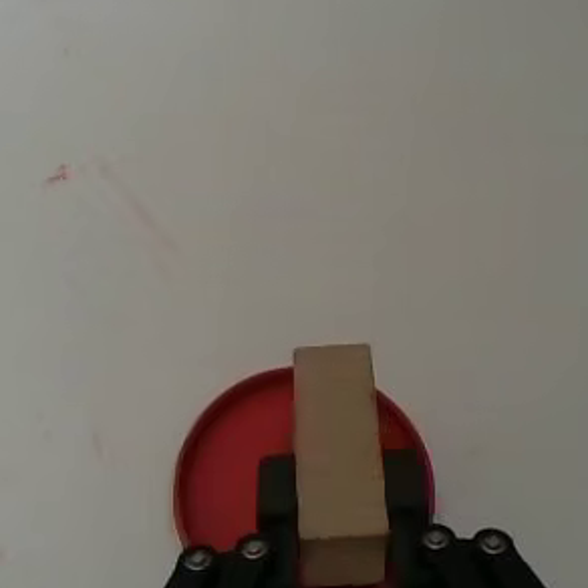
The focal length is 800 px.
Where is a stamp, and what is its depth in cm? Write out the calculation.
Position in the image: (337, 429)
Edge pixels: (333, 345), (346, 584)
Apparent size = sqrt((346 - 333)**2 + (584 - 345)**2) = 239 px
Actual size ~ 5.0 cm
Distance = focal length * actual size / apparent size = 800 * 5.0 / 239 = 16.7 cm
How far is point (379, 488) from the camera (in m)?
0.159
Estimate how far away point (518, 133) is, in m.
0.295
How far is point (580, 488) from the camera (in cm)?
22.1
